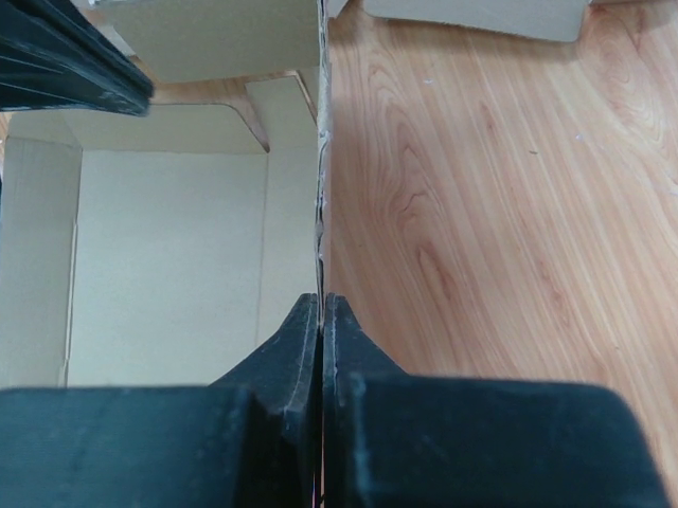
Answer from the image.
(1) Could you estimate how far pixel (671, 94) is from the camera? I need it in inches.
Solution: 13.9 in
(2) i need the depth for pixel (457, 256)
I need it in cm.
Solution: 36.9 cm
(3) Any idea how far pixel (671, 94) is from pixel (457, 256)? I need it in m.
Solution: 0.201 m
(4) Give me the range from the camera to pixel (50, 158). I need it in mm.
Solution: 361 mm
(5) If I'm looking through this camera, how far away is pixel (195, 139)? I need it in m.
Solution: 0.358 m
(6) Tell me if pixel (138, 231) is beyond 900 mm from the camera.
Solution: no
